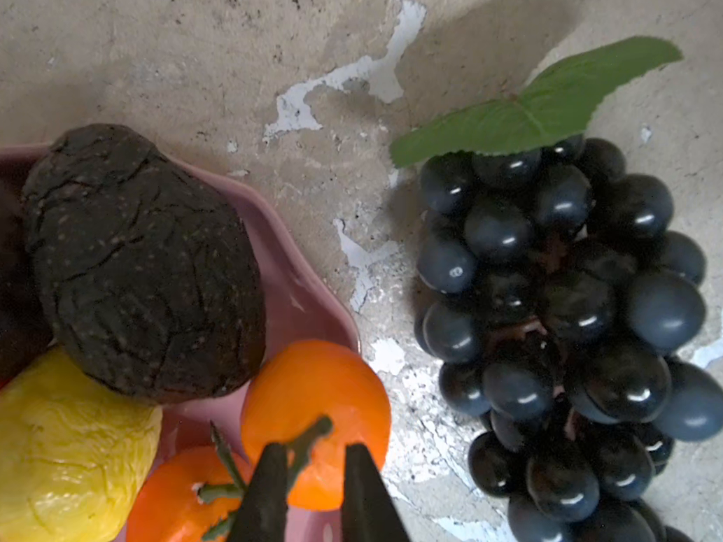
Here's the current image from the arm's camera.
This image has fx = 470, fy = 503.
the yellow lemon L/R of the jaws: Left
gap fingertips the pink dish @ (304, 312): 7.0 cm
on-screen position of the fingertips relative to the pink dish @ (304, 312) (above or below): Below
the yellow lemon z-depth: 12.2 cm
